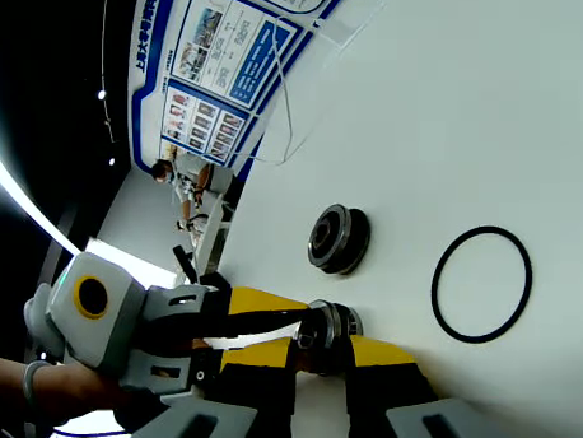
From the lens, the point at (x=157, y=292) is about 17.8 centimetres away.
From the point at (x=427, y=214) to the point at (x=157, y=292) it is 18.4 centimetres.
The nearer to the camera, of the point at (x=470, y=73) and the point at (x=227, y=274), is the point at (x=470, y=73).
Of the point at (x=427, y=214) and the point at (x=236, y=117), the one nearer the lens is the point at (x=427, y=214).
